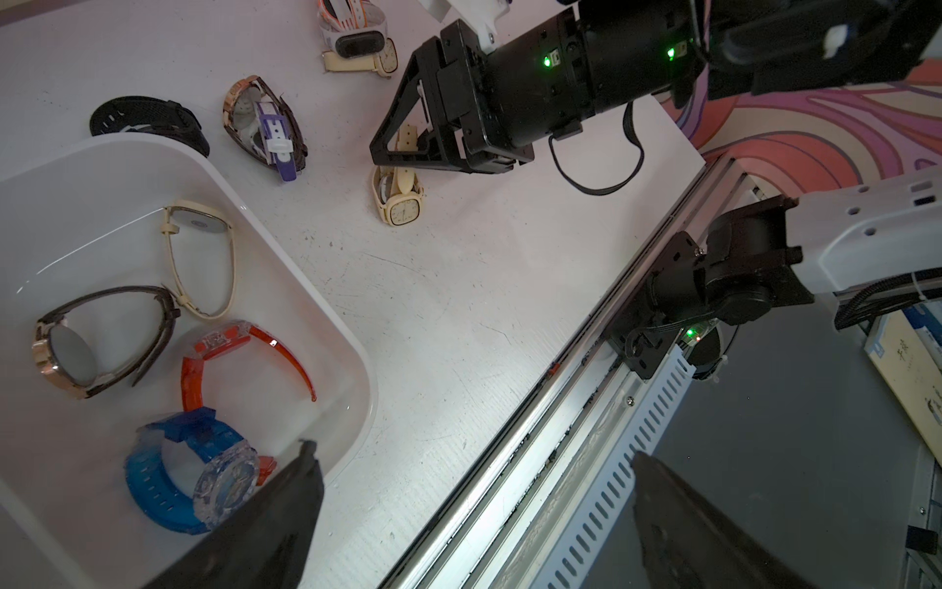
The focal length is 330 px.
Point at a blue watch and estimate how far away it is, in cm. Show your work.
Location: (223, 489)
Edges: (140, 507), (235, 431)
Span in pixels = sqrt((235 - 140)^2 + (507 - 431)^2) = 122 px
Real span: about 7.3 cm
Depth = focal length * real span / span in pixels = 330 * 7.3 / 122 = 19.7 cm
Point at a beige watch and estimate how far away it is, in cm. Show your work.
Location: (380, 62)
Edges: (328, 71), (397, 55)
Span in pixels = sqrt((397 - 328)^2 + (71 - 55)^2) = 71 px
Real span: about 7.2 cm
Depth = focal length * real span / span in pixels = 330 * 7.2 / 71 = 33.5 cm
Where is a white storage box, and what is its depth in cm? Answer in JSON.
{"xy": [83, 215], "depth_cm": 22.6}
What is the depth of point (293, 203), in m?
0.292
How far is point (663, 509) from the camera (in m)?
0.079
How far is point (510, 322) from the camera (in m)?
0.334
